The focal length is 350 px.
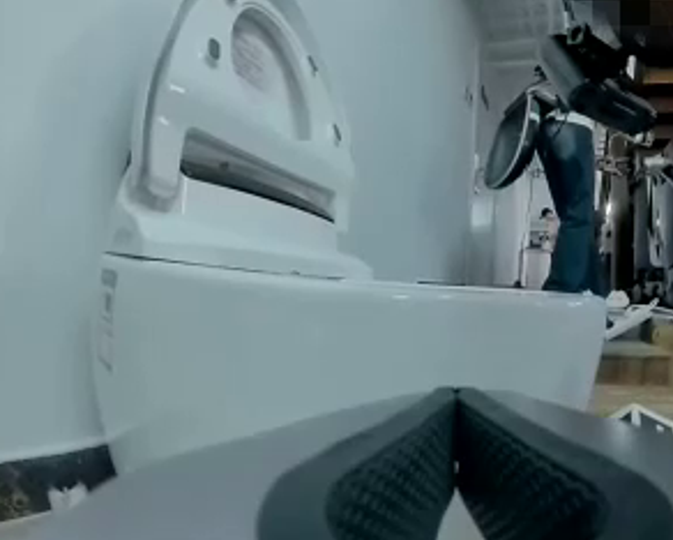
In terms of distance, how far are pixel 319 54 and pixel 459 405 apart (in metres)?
0.805

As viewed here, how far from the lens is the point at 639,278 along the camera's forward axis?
179.9cm

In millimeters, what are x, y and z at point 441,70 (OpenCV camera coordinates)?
(551, -1149, 1729)

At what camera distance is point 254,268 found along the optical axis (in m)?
0.440

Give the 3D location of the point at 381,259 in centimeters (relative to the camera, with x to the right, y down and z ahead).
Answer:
(16.6, -3.7, 132.0)

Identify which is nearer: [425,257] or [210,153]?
[210,153]

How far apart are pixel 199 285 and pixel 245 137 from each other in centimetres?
27.9

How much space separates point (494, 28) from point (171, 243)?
3194 millimetres

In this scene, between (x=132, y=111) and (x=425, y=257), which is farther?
(x=425, y=257)

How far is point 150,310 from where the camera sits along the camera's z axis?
11.77 inches

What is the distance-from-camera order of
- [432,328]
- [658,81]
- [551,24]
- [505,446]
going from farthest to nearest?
[551,24], [658,81], [432,328], [505,446]

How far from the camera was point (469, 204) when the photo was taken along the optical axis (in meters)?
2.349

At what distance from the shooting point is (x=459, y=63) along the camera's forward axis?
6.578 feet

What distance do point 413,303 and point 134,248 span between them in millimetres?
278

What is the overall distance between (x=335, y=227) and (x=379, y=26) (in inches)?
39.27

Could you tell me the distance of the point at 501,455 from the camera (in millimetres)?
83

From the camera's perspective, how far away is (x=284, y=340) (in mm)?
249

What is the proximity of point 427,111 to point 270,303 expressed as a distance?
1.648m

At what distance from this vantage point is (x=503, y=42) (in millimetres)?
2464

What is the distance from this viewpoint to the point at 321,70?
70.3cm

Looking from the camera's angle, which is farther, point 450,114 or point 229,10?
point 450,114

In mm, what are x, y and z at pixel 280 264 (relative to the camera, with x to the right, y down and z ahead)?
(-74, -7, 473)

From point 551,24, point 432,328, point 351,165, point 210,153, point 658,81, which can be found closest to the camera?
point 432,328
